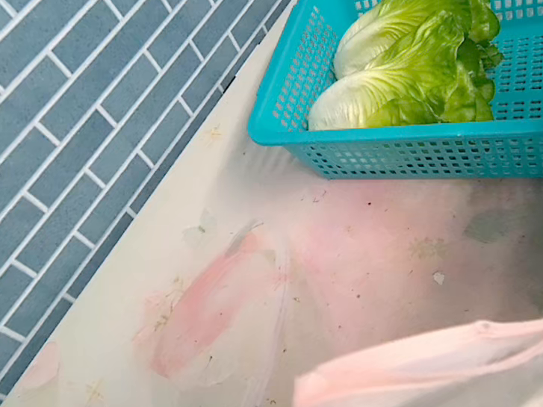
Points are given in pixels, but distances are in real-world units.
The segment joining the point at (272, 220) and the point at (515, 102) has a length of 28 cm.
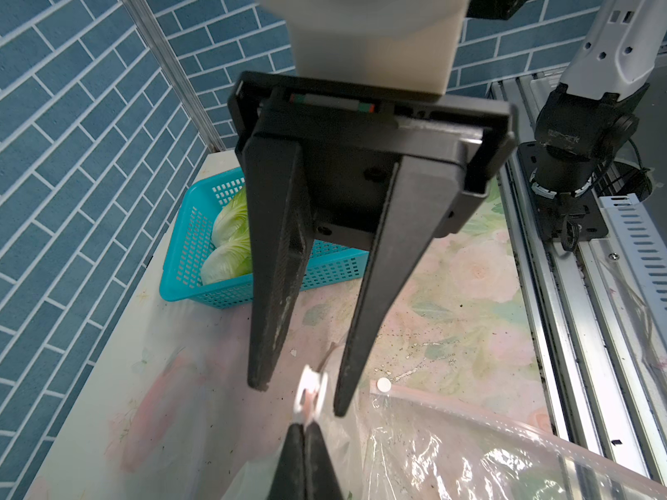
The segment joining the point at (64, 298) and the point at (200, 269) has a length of 24 cm.
